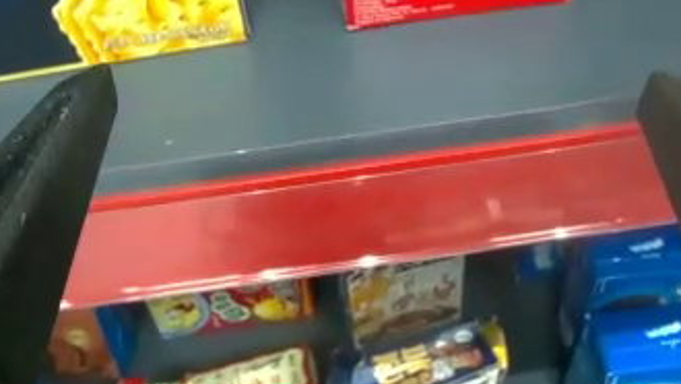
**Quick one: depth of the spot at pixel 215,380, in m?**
Depth: 0.55 metres.

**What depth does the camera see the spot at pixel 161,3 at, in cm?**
Depth: 26 centimetres.

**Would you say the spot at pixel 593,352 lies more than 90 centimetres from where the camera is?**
no

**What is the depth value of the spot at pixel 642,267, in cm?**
It's roughly 53 centimetres from the lens.

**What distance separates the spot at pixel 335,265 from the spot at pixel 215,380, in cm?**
Around 33 centimetres, point to point.

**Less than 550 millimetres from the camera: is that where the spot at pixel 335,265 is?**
yes

